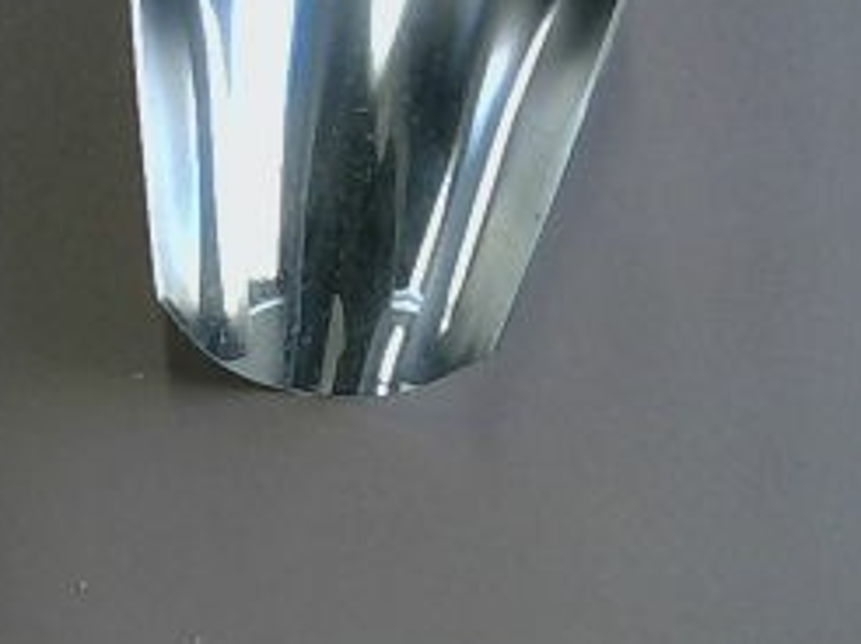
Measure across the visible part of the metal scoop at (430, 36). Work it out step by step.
Real span ≈ 8.8 cm
Edge pixels: (138, 36), (607, 36)
Span in the image = 607 − 138 = 469 px
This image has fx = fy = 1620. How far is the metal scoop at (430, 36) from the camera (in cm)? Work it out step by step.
Distance = focal length × real span ÷ span in the image = 1620 × 8.8 ÷ 469 = 30.4 cm
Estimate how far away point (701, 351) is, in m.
0.333
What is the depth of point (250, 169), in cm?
31.3
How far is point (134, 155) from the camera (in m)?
0.334
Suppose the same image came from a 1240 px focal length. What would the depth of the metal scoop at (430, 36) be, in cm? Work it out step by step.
Distance = focal length × real span ÷ span in the image = 1240 × 8.8 ÷ 469 = 23.3 cm
